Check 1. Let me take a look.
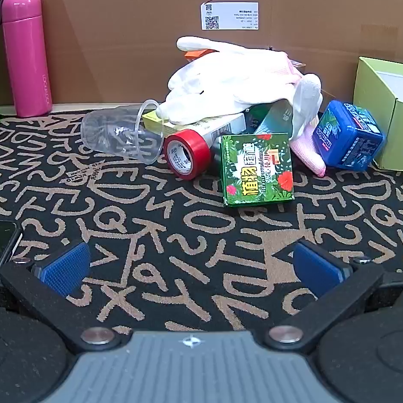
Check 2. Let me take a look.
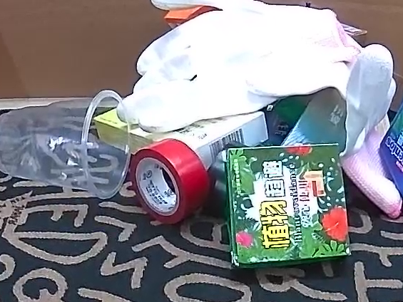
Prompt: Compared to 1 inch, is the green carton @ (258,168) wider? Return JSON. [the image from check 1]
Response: {"result": true}

